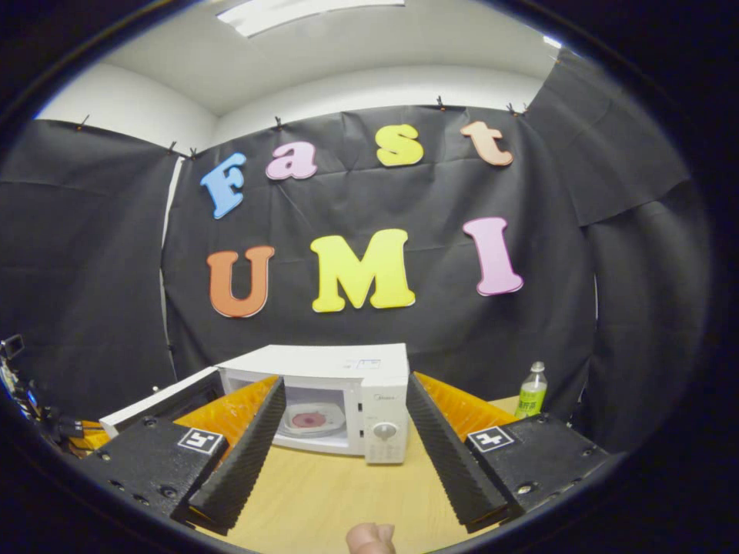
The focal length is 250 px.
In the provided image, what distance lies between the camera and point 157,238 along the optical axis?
0.741 m

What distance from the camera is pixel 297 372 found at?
0.430m

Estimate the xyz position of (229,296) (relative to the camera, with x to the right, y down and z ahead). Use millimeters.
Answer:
(-546, 87, 859)

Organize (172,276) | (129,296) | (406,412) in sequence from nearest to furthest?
1. (406,412)
2. (129,296)
3. (172,276)

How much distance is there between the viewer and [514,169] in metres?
0.762

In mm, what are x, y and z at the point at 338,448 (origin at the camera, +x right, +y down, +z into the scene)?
(-50, 412, 400)

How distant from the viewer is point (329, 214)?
884mm

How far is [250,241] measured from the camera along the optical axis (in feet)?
2.898

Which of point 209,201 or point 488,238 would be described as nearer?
point 488,238

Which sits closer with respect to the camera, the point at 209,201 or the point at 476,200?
the point at 476,200

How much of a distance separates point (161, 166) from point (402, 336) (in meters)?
1.367

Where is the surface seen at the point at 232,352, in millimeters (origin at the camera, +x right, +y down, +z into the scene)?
(-539, 346, 832)

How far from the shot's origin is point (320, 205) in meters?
0.886

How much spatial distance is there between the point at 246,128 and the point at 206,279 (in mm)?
1559

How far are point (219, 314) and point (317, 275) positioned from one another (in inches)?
18.03

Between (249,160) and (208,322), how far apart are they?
0.866 m

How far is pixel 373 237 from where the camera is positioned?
2.778 ft

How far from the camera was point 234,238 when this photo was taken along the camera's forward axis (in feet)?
2.929

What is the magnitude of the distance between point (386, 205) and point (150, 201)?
1.023 m

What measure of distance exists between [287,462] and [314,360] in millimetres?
287

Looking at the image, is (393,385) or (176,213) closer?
(393,385)

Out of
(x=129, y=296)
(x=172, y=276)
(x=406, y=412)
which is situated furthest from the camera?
(x=172, y=276)

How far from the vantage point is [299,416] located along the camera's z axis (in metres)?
0.539
